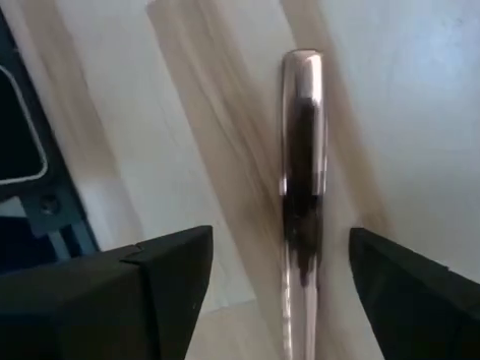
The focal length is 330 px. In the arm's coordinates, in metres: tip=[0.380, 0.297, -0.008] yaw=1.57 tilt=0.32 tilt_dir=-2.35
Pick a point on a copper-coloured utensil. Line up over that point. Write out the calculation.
Copper-coloured utensil: at (300, 153)
Going straight down, the gripper lands at: (282, 240)
Gap right in the image ≈ 0.006 m
Gap up in the image ≈ 0.029 m
Image right, in the arm's axes = (cos(yaw), sin(yaw)) = (cos(1.57), sin(1.57)) = (0.001, 1.000)
Image up, in the arm's axes = (-sin(yaw), cos(yaw)) = (-1.000, 0.001)
Move = gap right * image right + gap up * image up = 0.006 * (0.001, 1.000) + 0.029 * (-1.000, 0.001) = (-0.029, 0.006) m
New position = tip + move = (0.380, 0.297) + (-0.029, 0.006) = (0.351, 0.303) m
Distance to move = sqrt((-0.029)^2 + 0.006^2) = 0.030 m
Lined up before moving (within 0.02 m)? 0.030 >= 0.02, so no
